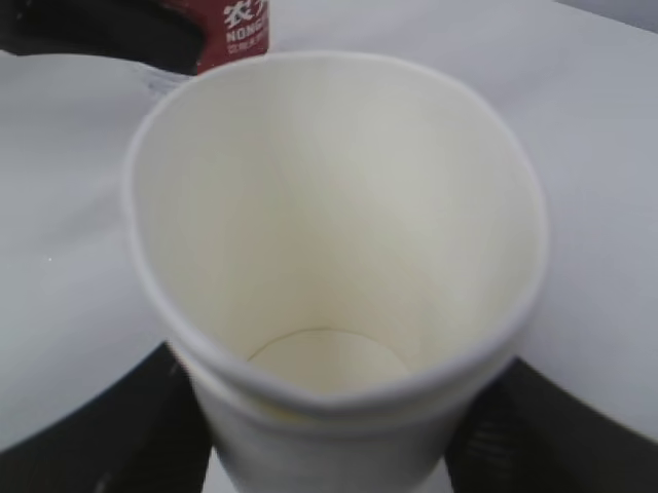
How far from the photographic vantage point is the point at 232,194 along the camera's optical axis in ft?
0.36

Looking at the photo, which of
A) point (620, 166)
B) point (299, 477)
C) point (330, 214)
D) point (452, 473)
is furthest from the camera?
point (620, 166)

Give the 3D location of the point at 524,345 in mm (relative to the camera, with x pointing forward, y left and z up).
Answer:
(206, -78, -48)

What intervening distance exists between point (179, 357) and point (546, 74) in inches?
12.59

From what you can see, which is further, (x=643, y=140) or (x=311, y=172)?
(x=643, y=140)

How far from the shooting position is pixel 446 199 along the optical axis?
0.358 feet

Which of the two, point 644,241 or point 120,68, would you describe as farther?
point 120,68

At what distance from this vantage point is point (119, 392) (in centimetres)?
8.0

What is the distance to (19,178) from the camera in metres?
0.32

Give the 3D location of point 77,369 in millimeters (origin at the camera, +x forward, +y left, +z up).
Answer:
(222, 111, -62)

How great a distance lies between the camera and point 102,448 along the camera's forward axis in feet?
0.21

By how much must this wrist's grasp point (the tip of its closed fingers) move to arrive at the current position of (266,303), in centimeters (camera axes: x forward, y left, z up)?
(2.3, 1.7, 0.4)

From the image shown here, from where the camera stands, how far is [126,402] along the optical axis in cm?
7.8

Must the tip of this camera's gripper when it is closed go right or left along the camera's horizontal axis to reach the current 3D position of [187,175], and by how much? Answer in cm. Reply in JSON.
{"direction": "left", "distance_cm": 2.6}

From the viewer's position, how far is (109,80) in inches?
15.33

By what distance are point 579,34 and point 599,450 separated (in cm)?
36.9

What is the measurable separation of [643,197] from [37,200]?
13.07 inches

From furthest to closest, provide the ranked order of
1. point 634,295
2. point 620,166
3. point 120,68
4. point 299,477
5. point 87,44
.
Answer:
point 120,68, point 620,166, point 634,295, point 87,44, point 299,477

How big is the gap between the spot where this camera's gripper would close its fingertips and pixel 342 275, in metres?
0.03

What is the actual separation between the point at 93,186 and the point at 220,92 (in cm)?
24.4

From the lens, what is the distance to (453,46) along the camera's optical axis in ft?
1.22

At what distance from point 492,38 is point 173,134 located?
0.34 metres

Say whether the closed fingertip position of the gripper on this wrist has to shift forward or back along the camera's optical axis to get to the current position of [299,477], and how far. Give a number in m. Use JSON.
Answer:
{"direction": "back", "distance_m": 0.040}

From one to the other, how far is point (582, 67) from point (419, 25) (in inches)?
5.03

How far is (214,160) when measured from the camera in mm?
101

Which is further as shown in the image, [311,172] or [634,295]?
[634,295]

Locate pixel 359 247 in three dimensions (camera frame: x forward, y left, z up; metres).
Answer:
(0.134, -0.007, -0.005)
